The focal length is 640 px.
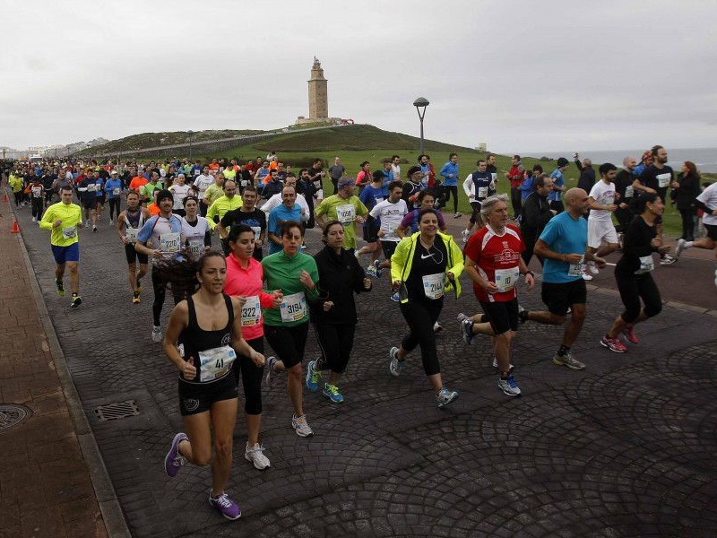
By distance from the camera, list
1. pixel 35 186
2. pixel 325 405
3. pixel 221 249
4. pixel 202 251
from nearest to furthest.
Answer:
pixel 325 405, pixel 202 251, pixel 221 249, pixel 35 186

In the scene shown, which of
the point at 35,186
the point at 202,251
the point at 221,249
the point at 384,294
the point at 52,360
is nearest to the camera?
the point at 52,360

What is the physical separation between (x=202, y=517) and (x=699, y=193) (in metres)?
11.8

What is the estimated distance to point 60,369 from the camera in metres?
7.23

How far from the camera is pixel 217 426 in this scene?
13.9 feet

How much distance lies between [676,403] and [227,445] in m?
4.22

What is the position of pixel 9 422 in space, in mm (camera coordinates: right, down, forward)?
(-3234, 1424, 5850)

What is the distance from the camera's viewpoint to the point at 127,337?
28.4 ft

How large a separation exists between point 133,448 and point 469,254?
11.8ft

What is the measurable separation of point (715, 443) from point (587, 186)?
9.81m

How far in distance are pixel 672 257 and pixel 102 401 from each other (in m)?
10.7

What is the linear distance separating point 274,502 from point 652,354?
493 centimetres

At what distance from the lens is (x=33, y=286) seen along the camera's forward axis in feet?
39.1

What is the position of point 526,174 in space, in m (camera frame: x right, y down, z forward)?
(4.56, -2.57, 17.33)

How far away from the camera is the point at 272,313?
545 cm

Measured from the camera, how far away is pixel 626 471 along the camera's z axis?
4.76 m

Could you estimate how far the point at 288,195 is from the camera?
29.1ft

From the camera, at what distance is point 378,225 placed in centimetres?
1142

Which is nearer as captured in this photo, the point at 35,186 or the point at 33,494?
the point at 33,494

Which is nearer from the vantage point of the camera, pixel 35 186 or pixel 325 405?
pixel 325 405

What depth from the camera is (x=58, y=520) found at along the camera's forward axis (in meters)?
4.24

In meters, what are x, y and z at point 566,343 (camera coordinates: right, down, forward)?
(2.27, 0.82, 6.96)

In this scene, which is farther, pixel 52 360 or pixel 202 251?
pixel 202 251
